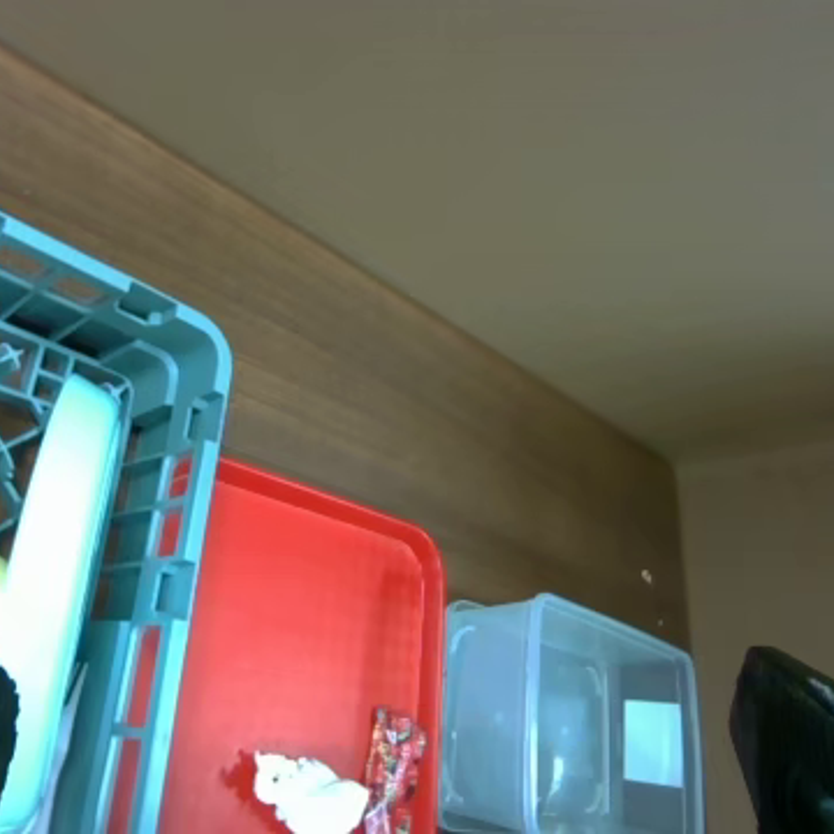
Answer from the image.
<question>Is the white label more than 2.6 centimetres wide?
a: No
b: Yes</question>
<answer>b</answer>
<question>Would the white label need to be nudged right or left to be horizontally centred in the image?
a: right
b: left</question>
<answer>b</answer>
